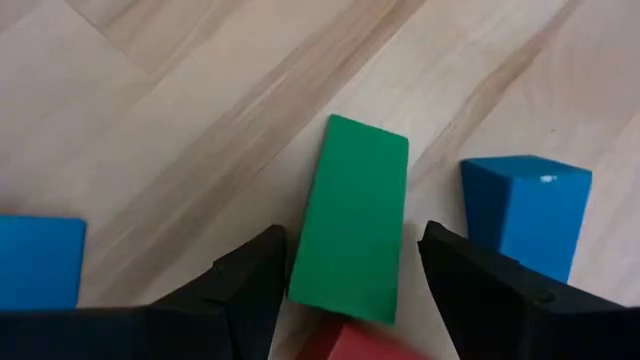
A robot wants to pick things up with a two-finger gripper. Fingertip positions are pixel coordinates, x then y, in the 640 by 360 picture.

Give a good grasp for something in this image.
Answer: [[460, 197], [599, 196]]

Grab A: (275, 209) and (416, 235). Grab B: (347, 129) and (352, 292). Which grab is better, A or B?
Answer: A

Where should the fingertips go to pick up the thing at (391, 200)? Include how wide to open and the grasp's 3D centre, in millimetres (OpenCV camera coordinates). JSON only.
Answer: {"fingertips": [[270, 189], [425, 227]], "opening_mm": 52, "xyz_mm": [9, 9, 103]}

